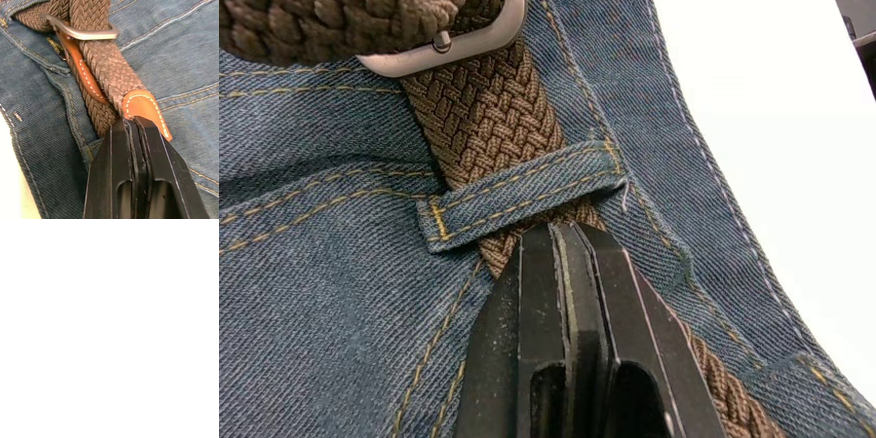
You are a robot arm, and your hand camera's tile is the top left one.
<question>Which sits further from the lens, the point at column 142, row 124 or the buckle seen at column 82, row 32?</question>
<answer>buckle seen at column 82, row 32</answer>
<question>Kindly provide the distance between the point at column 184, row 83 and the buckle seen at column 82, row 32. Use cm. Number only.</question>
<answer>8.9</answer>
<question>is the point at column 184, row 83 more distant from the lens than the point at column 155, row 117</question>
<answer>Yes.</answer>
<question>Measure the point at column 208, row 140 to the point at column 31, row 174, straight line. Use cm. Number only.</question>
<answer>12.4</answer>
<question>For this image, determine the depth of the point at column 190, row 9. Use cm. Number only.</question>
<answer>16.2</answer>
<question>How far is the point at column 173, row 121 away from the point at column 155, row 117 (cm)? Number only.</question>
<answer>3.6</answer>
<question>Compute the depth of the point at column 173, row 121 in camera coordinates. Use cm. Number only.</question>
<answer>13.0</answer>
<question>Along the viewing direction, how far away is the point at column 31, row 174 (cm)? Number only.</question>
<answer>11.2</answer>
